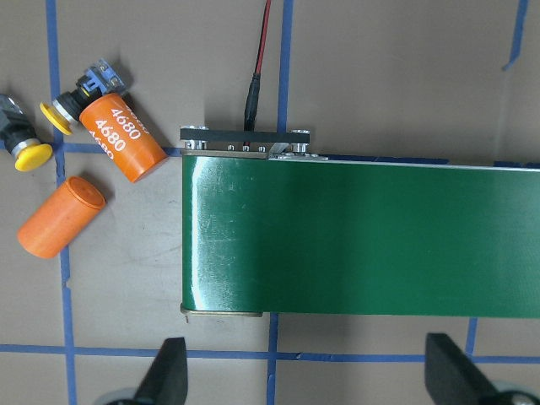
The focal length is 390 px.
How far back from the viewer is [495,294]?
389mm

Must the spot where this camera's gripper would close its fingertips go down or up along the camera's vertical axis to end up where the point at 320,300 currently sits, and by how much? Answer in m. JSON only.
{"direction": "down", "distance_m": 0.037}

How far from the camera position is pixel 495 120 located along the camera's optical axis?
0.428m

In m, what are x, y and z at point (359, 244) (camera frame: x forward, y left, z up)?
(0.374, -0.084, -0.038)

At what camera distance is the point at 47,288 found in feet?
1.473

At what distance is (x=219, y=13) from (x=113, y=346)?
1.288ft

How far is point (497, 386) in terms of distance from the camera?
1.601ft

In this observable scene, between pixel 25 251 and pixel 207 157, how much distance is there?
25.6cm

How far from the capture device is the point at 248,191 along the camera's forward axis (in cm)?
36.1

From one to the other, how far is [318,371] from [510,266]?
246 millimetres

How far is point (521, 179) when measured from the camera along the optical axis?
369 millimetres

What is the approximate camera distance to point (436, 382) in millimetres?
134

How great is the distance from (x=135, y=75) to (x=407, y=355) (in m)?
0.449

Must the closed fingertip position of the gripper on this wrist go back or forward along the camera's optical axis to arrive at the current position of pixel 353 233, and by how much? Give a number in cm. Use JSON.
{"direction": "forward", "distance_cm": 21.2}

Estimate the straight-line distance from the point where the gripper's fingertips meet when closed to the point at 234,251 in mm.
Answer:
216

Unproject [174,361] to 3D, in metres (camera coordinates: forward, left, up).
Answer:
(0.129, 0.032, -0.052)

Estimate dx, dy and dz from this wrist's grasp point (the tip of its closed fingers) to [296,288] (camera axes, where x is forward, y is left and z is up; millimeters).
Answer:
(219, -11, -25)

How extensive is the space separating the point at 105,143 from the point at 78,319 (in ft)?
0.716

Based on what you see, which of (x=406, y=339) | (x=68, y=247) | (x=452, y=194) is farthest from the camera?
(x=406, y=339)

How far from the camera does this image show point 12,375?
0.467m

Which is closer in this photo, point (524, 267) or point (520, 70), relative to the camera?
point (524, 267)

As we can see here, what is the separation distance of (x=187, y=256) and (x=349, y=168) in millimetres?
173

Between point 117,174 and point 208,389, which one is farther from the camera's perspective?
point 208,389

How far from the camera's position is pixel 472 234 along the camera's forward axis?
37.7cm

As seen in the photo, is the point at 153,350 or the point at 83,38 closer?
the point at 83,38

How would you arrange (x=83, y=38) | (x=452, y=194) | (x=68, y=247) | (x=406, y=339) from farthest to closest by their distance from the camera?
(x=406, y=339) > (x=68, y=247) > (x=83, y=38) > (x=452, y=194)

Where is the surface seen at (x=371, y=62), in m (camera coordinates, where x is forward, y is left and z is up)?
(0.413, -0.105, 0.149)
